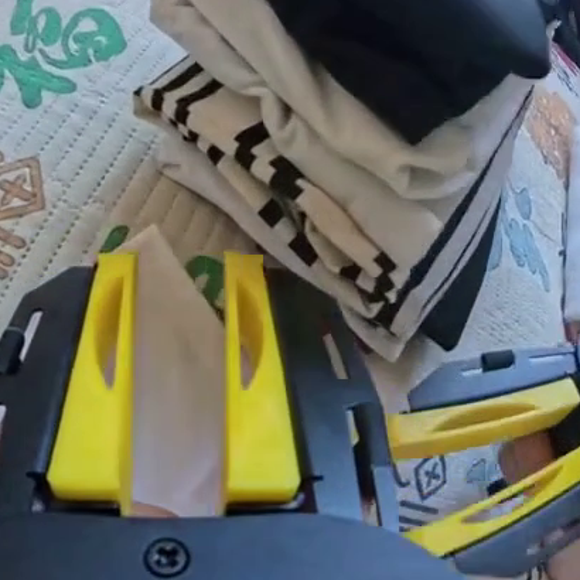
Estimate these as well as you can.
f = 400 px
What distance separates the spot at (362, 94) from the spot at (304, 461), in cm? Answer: Approximately 11.9 centimeters.
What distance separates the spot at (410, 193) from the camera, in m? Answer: Approximately 0.144 meters.
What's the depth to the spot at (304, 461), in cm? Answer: Approximately 7.1 centimeters.
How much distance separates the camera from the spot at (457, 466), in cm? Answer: Approximately 26.9 centimeters.
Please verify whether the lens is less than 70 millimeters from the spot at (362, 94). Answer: No.
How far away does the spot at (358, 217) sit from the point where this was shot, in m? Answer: Approximately 0.156 meters.
